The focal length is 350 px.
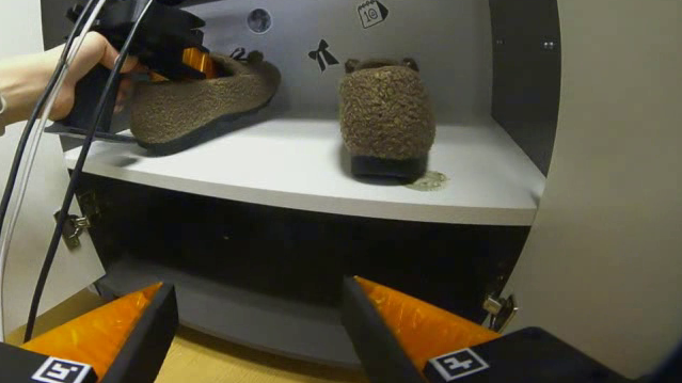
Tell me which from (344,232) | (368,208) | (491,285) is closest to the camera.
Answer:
(368,208)

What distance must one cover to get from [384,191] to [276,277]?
0.825ft

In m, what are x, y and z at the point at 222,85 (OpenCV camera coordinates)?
(-0.121, -0.125, 0.322)

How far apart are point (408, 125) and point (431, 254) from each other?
1.001 feet

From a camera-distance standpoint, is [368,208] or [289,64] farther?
[289,64]

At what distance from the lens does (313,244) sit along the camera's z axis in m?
0.497

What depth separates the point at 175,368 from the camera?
38.3 centimetres

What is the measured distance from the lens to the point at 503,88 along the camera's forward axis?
14.09 inches

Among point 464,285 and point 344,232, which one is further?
point 344,232

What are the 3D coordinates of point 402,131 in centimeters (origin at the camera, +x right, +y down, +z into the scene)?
(4.2, -4.2, 21.7)

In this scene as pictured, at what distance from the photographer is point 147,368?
9.2 centimetres

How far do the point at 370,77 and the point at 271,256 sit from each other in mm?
337

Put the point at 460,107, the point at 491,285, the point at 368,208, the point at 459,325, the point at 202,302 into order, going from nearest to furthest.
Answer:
the point at 459,325 < the point at 368,208 < the point at 491,285 < the point at 202,302 < the point at 460,107

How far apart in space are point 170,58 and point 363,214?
223 mm

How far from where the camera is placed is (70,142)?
0.313m

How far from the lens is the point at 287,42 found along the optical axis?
1.468 ft

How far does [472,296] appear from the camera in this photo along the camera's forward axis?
0.383 metres

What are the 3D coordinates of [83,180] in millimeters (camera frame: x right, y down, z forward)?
(-316, -3, 335)

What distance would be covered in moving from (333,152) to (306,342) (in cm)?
22.6

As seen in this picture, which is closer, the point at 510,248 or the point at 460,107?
the point at 510,248

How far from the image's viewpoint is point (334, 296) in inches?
15.64

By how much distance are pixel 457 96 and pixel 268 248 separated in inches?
14.24

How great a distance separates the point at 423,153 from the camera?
0.232 meters
